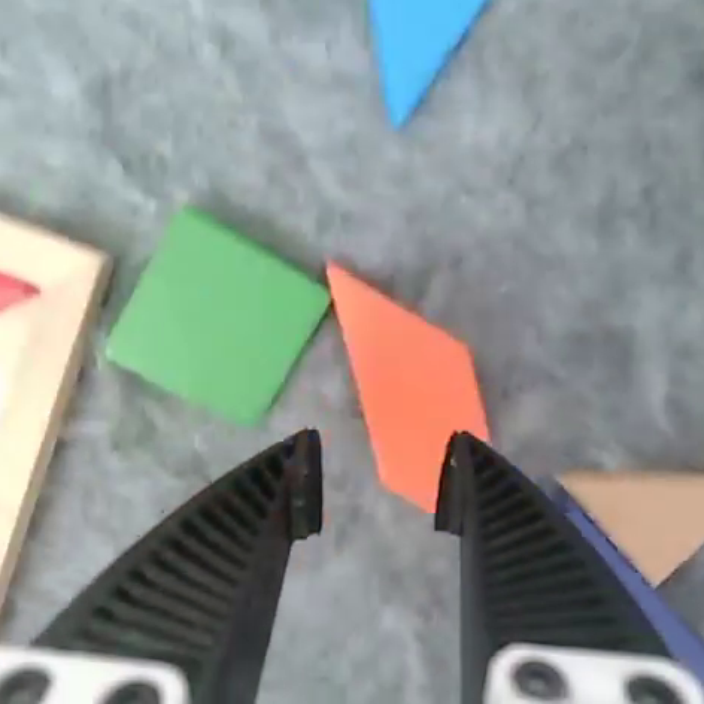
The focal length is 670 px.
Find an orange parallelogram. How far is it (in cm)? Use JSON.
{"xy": [407, 379], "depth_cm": 14.8}
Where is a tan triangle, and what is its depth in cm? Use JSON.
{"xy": [657, 510], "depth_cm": 15.5}
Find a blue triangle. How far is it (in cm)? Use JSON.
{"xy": [418, 36], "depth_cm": 13.6}
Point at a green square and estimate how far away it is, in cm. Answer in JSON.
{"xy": [218, 313], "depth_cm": 14.0}
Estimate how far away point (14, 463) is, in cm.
14.3
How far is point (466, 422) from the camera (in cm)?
15.1
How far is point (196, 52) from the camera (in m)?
0.143
